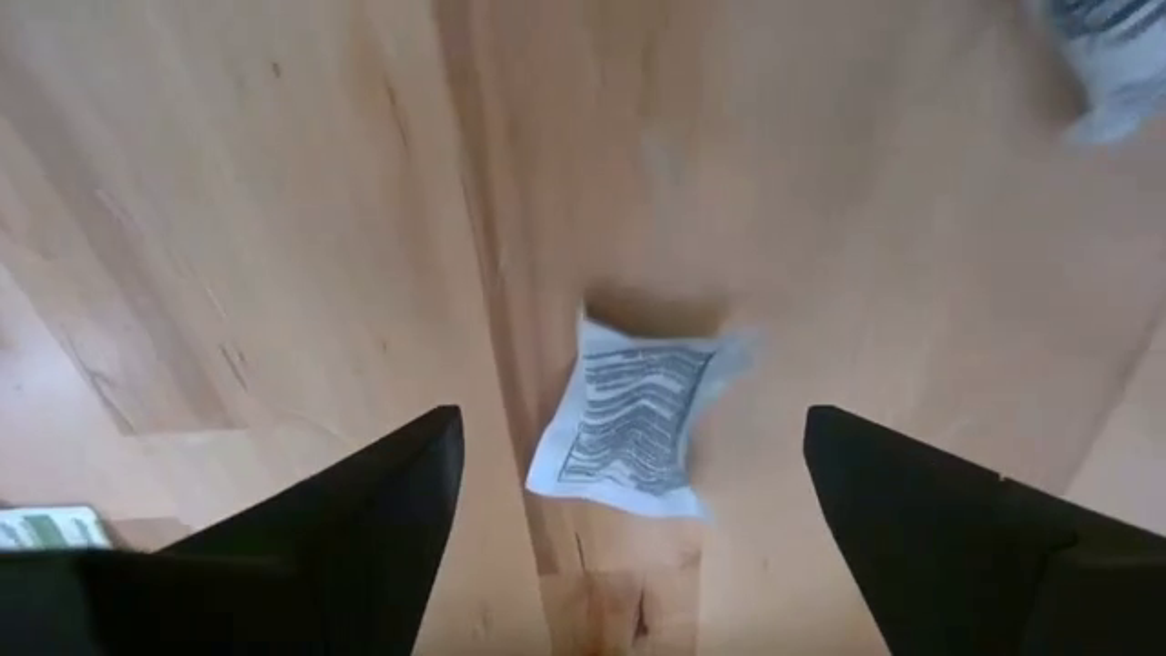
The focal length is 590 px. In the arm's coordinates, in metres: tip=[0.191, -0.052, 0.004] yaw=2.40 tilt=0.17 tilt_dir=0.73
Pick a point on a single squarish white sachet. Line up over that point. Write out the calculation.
Single squarish white sachet: at (627, 418)
Going straight down, the gripper lands at: (637, 384)
Gap right in the image ≈ -0.002 m
Gap up in the image ≈ -0.010 m
Image right, in the arm's axes = (cos(yaw), sin(yaw)) = (cos(2.40), sin(2.40)) = (-0.737, 0.675)
Image up, in the arm's axes = (-sin(yaw), cos(yaw)) = (-0.675, -0.737)
Move = gap right × image right + gap up × image up = -0.002 × (-0.737, 0.675) + (-0.010) × (-0.675, -0.737) = (0.008, 0.006) m
Target = tip + move = (0.191, -0.052) + (0.008, 0.006) = (0.199, -0.046) m
Distance to move = √(0.008² + 0.006²) = 0.010 m
Lined up to begin with (within 0.02 m)? 0.010 < 0.02, so yes
